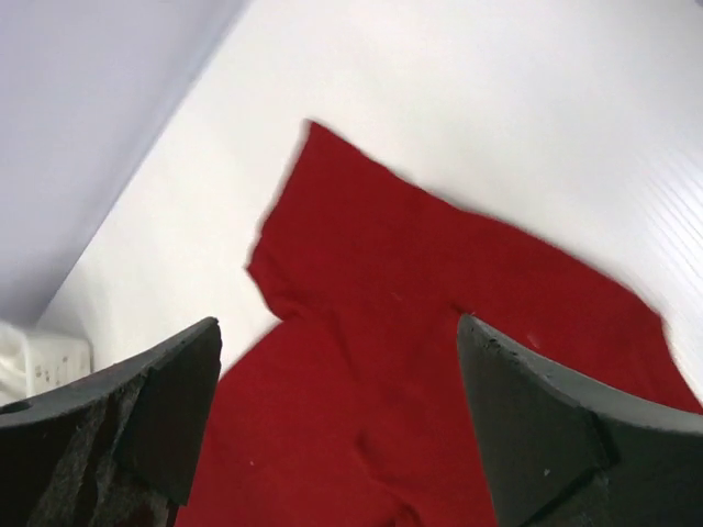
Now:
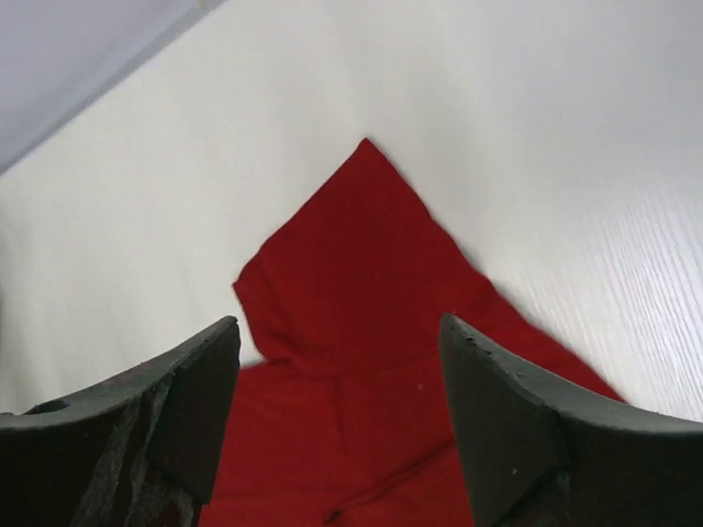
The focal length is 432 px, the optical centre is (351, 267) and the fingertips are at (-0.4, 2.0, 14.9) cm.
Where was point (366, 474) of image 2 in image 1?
[375, 390]
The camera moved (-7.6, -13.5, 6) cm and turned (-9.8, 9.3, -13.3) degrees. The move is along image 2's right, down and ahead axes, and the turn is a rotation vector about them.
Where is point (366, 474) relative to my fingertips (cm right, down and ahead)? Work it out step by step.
Match in image 1: (375, 390)
Lens distortion: small
With the camera's turn undone = (375, 390) rotated by (9.8, -9.3, 13.3) degrees = (286, 308)
Parallax in y = 308 - 474 = -166 px
Pixels from centre = 308 - 267 = 41 px
Depth = (focal length · move down - pixels from centre · move ahead) / parallax = (432 · (-13.5) - 41 · 6) / (-166) = (-5832 - 246) / (-166) = -6078 / (-166) = 36.6 cm
Right of the camera ≈ 1.3 cm
Down from the camera ≈ 17.8 cm
Offset = (right, down, depth) - fingertips = (1.3, 17.8, 36.6) - (-0.4, 2.0, 14.9) = (1.7, 15.8, 21.7) cm
Would closing now pinch that exact spot? no
